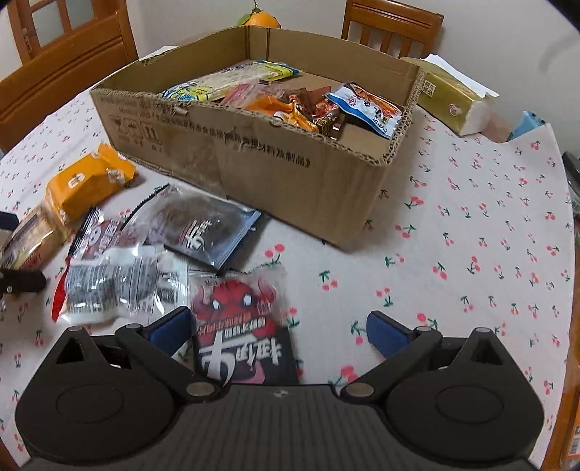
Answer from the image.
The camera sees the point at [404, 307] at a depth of 156 millimetres.
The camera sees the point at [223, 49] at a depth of 278 millimetres.
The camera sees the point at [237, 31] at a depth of 275 millimetres.
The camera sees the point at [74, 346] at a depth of 64 millimetres.
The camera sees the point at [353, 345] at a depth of 144 millimetres.
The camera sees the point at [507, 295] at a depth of 160 millimetres.
